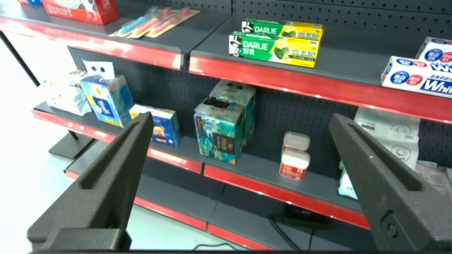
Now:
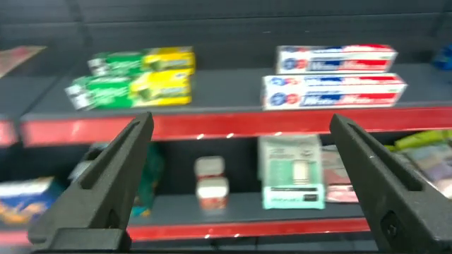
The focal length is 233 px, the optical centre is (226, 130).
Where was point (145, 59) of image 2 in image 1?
[282, 28]
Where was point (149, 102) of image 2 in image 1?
[281, 60]
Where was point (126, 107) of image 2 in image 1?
[263, 60]
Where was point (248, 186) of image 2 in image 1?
[328, 170]
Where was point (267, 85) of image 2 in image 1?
[393, 63]
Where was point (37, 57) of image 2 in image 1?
[195, 17]
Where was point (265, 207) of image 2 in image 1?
[340, 192]
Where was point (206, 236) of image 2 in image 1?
[277, 198]
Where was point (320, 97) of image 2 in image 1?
[443, 83]
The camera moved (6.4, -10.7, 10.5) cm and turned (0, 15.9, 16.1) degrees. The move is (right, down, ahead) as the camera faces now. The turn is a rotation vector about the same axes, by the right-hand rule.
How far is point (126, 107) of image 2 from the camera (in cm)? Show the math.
Match in image 1: (263, 60)
Lens distortion: small
With the camera's turn undone = (263, 60) rotated by (0, -15.9, -16.1) degrees = (178, 61)
Disparity in x = 178 − 126 = 52 px
Pixels from centre = 178 − 226 = -48 px
Depth = (focal length × move right − pixels from centre × move ahead) ÷ disparity = (233 × 6.4 − (-48) × 10.5) ÷ 52 = (1491.2 − (-504)) ÷ 52 = 1995.2 ÷ 52 = 38.4 cm
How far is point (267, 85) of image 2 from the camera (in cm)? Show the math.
Match in image 1: (393, 63)
Lens distortion: small
With the camera's turn undone = (393, 63) rotated by (0, -15.9, -16.1) degrees = (290, 42)
Disparity in y = 42 − 85 = -43 px
Pixels from centre = 42 − 130 = -88 px
Depth = (focal length × move down − pixels from centre × move ahead) ÷ disparity = (233 × (-10.7) − (-88) × 10.5) ÷ (-43) = (-2493.1 − (-924)) ÷ (-43) = -1569.1 ÷ (-43) = 36.5 cm
